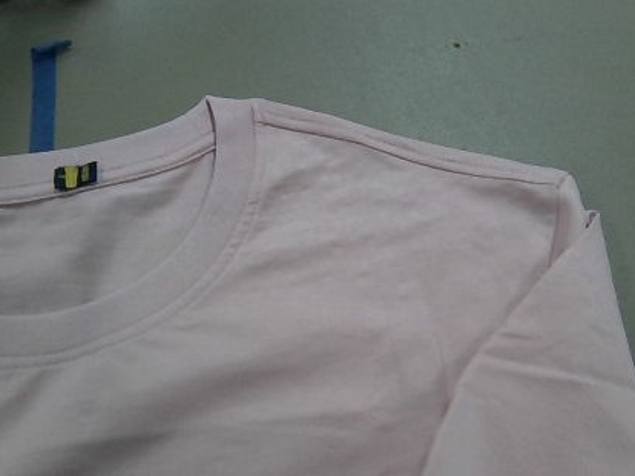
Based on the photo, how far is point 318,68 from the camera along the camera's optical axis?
1.063 ft

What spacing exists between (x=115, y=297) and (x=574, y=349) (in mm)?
173

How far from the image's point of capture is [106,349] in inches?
10.31

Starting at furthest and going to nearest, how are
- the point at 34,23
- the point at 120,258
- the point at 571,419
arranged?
the point at 34,23 > the point at 120,258 > the point at 571,419

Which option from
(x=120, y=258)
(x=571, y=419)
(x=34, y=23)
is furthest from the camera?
(x=34, y=23)

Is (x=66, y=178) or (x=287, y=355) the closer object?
(x=287, y=355)

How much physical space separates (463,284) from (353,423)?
69mm

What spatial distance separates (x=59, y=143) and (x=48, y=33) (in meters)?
0.063

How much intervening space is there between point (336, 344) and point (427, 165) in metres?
0.089

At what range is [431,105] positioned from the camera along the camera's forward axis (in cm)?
31.5

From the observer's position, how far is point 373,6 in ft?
1.121

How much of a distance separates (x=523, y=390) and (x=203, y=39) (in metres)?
0.209

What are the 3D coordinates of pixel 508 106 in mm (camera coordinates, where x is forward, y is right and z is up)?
(314, 85, 59)

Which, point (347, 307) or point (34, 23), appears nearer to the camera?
point (347, 307)

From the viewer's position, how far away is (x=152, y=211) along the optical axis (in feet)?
0.948

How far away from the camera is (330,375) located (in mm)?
257

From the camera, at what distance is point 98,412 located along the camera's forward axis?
0.824 feet

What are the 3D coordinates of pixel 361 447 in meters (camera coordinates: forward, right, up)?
(0.245, 0.015, -0.073)

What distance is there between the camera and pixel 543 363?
0.258 m

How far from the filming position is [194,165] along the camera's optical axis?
29.9 centimetres

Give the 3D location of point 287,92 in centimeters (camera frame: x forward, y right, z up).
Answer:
(31.8, -1.3, 6.4)

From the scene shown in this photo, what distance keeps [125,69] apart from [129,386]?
0.146 meters

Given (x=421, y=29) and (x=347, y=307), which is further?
(x=421, y=29)
